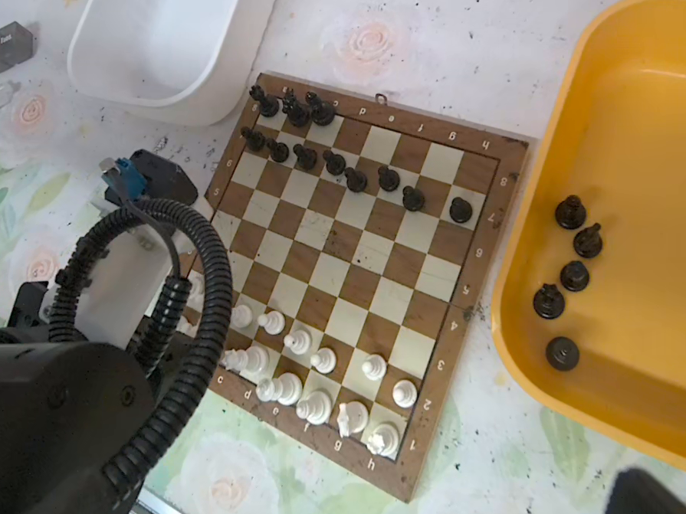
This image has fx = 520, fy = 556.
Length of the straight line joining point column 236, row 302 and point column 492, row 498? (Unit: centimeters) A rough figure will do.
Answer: Roughly 22 centimeters.
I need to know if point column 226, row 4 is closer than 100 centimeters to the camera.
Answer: Yep.
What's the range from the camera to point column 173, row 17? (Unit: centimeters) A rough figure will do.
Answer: Roughly 52 centimeters.
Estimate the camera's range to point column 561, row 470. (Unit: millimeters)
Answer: Roughly 327 millimeters.
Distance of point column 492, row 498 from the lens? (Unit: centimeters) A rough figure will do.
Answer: Roughly 34 centimeters.
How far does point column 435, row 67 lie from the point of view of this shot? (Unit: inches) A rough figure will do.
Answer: Roughly 16 inches.
